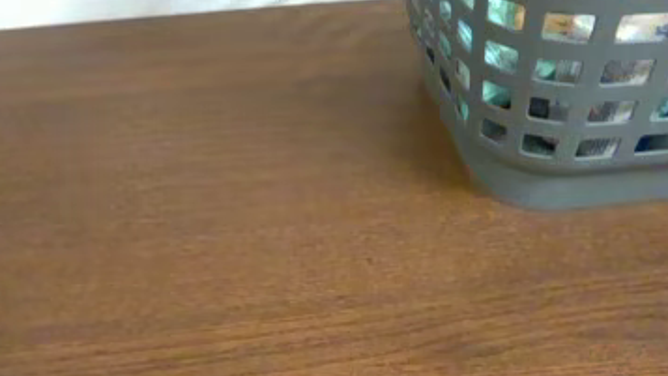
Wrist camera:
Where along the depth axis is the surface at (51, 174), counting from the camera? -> 39.3 centimetres.
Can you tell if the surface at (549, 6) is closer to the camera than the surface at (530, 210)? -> Yes.
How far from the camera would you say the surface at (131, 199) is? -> 37.3 centimetres.
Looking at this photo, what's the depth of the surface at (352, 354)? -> 28.4 centimetres.
